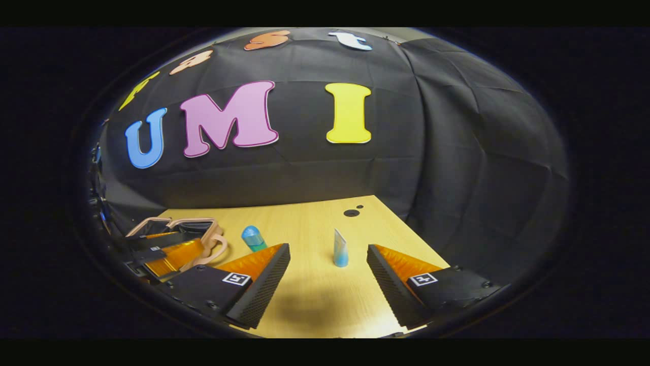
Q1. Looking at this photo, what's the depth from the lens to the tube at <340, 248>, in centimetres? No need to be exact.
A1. 26 centimetres or so.

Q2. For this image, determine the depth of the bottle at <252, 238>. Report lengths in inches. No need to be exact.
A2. It's roughly 10 inches from the lens.

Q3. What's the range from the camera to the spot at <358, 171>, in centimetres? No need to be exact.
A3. Somewhere near 58 centimetres.

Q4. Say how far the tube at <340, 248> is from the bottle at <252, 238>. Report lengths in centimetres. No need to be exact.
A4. I get 16 centimetres.

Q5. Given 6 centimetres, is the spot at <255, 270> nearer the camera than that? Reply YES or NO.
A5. NO.

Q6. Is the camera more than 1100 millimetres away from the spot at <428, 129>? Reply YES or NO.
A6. NO.

